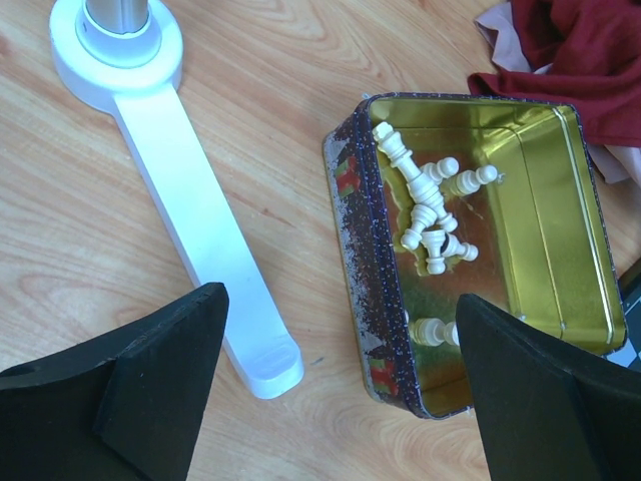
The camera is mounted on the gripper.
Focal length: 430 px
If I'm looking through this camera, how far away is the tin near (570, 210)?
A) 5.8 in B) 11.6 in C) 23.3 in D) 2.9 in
B) 11.6 in
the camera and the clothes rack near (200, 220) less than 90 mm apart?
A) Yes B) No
B) No
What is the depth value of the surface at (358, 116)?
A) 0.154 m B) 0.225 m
B) 0.225 m
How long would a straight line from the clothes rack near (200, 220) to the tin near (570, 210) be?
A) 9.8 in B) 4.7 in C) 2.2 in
A) 9.8 in
